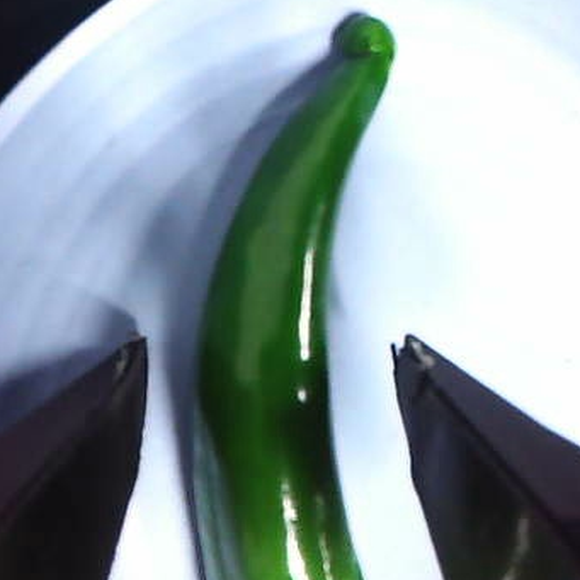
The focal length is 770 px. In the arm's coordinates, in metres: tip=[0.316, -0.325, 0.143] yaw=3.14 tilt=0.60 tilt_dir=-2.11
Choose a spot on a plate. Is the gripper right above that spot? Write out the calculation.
Plate: at (533, 240)
Going straight down, the gripper lands at: (280, 392)
Offset right in the picture ≈ 0.076 m
Offset up in the picture ≈ 0.030 m
Picture right, in the arm's axes = (cos(yaw), sin(yaw)) = (cos(3.14), sin(3.14)) = (-1.000, 0.002)
Picture up, in the arm's axes = (-sin(yaw), cos(yaw)) = (-0.002, -1.000)
Move = offset right · picture right + offset up · picture up = 0.076 · (-1.000, 0.002) + 0.030 · (-0.002, -1.000) = (-0.076, -0.030) m
Target = tip + move = (0.316, -0.325) + (-0.076, -0.030) = (0.240, -0.355) m
Length of the move = √((-0.076)² + (-0.030)²) = 0.082 m
Lined up (within 0.02 m)? 0.082 ≥ 0.02, so no
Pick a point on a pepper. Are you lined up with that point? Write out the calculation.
Pepper: at (279, 341)
Going straight down, the gripper lands at: (280, 392)
Offset right in the picture ≈ 0.000 m
Offset up in the picture ≈ 0.008 m
Picture right, in the arm's axes = (cos(yaw), sin(yaw)) = (cos(3.14), sin(3.14)) = (-1.000, 0.002)
Picture up, in the arm's axes = (-sin(yaw), cos(yaw)) = (-0.002, -1.000)
Move = offset right · picture right + offset up · picture up = 0.000 · (-1.000, 0.002) + 0.008 · (-0.002, -1.000) = (0.000, -0.008) m
Target = tip + move = (0.316, -0.325) + (0.000, -0.008) = (0.316, -0.333) m
Length of the move = √(0.000² + (-0.008)²) = 0.008 m
Lined up (within 0.02 m)? 0.008 < 0.02, so yes
